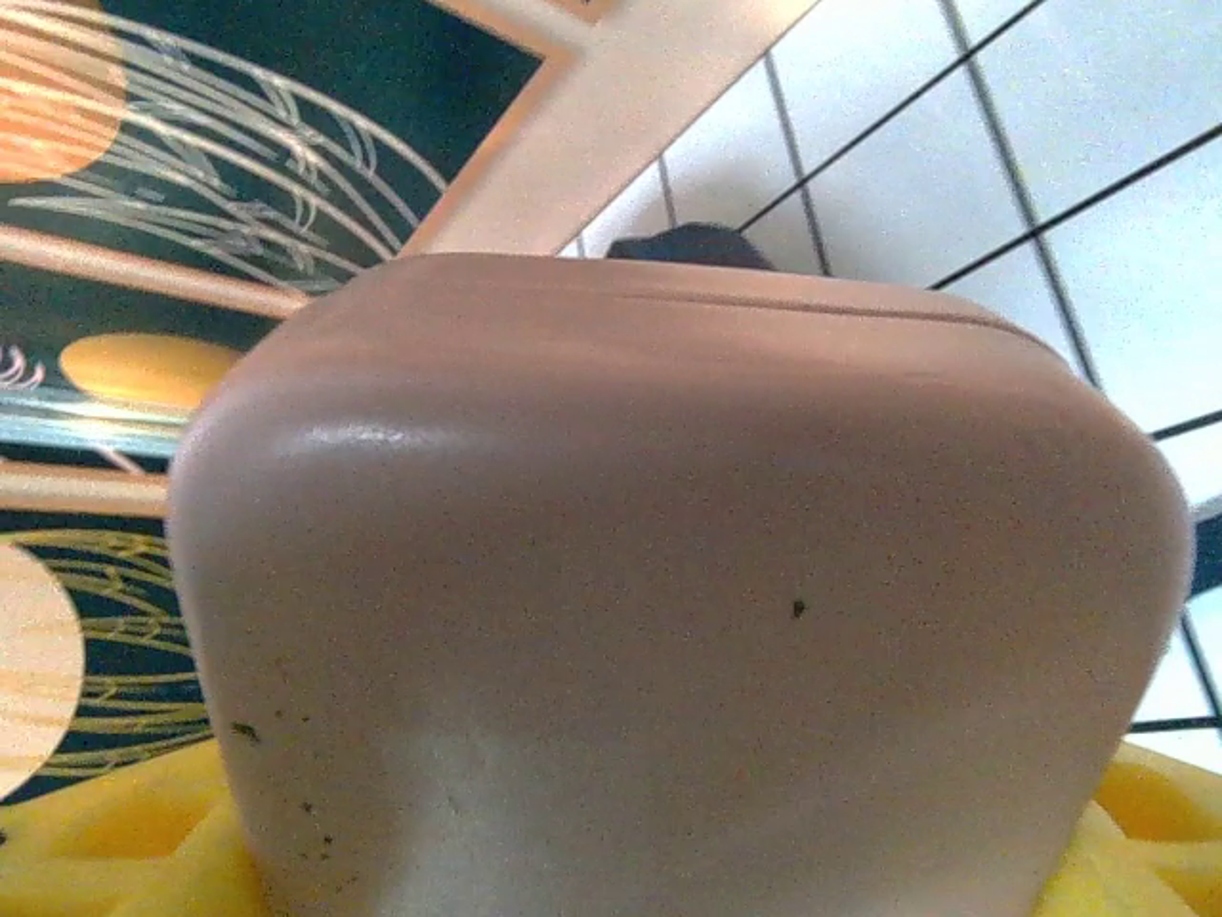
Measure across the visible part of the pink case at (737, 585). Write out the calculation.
True span ≈ 6.8 cm
Endpoints: (178, 585), (1184, 585)
Span in pixels = 1184 - 178 = 1006 px
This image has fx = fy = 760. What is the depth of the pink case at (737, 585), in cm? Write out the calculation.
Distance = focal length * true span / span in pixels = 760 * 6.8 / 1006 = 5.1 cm
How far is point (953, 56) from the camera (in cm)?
35.8
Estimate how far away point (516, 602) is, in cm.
4.8
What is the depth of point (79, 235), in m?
0.536
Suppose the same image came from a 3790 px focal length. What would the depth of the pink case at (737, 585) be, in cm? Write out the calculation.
Distance = focal length * true span / span in pixels = 3790 * 6.8 / 1006 = 25.6 cm
